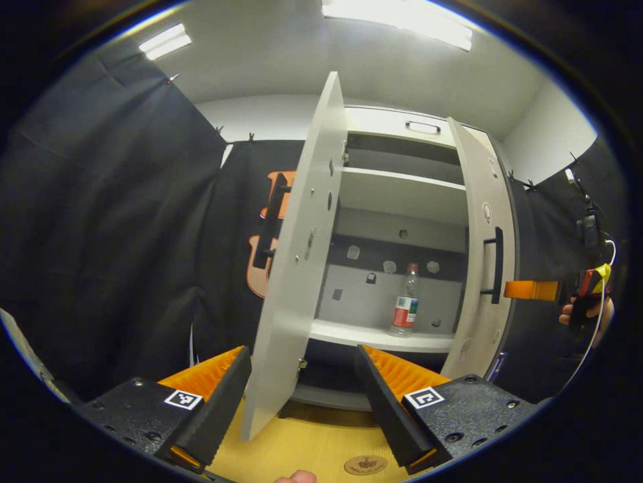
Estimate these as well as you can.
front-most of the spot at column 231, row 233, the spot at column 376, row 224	spot at column 376, row 224
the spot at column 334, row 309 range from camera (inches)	26
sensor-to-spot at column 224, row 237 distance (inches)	39
